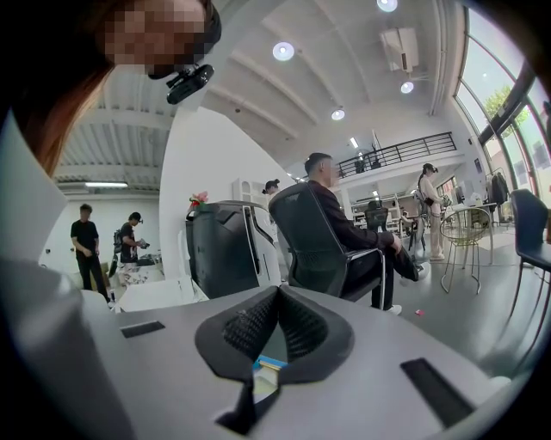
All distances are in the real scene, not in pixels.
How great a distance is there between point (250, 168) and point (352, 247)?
9.159 feet

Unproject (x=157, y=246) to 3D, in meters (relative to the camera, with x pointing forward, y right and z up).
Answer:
(3.089, -3.619, -0.748)

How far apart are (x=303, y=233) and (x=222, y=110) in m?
5.828

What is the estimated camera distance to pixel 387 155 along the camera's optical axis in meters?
4.170

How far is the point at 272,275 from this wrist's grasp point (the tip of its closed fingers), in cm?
112.8

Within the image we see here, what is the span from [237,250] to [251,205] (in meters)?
0.399

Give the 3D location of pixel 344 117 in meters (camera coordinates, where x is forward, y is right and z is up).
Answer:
(4.703, 3.083, 4.830)

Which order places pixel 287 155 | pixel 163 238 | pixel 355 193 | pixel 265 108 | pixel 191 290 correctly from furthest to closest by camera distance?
pixel 287 155
pixel 355 193
pixel 265 108
pixel 163 238
pixel 191 290

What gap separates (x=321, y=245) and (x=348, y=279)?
0.779 ft

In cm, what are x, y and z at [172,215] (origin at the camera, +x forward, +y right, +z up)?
(103.6, -99.2, 5.9)

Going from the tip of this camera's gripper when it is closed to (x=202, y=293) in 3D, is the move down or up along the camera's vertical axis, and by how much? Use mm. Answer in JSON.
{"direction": "down", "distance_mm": 305}

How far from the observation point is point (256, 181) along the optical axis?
2725mm

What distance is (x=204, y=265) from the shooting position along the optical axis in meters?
0.869

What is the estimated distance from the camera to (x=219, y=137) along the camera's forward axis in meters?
2.278

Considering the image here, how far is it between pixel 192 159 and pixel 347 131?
258.50 inches

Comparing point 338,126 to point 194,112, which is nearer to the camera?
point 194,112

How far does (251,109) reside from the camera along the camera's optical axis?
164.21 inches

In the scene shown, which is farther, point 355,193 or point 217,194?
point 355,193

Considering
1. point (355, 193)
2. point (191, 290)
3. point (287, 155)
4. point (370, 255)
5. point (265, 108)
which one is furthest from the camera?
point (287, 155)

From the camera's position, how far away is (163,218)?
969 millimetres

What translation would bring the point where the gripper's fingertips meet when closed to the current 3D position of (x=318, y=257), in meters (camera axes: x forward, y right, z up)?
(0.546, 0.215, -0.135)

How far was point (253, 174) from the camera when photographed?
9.303 ft

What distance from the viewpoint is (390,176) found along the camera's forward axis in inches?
159.27

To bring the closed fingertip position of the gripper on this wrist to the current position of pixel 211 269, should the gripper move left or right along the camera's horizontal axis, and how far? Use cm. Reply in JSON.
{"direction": "left", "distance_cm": 47.7}

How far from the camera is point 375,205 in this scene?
7.069ft

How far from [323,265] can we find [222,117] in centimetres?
348.5

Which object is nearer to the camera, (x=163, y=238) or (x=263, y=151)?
(x=163, y=238)
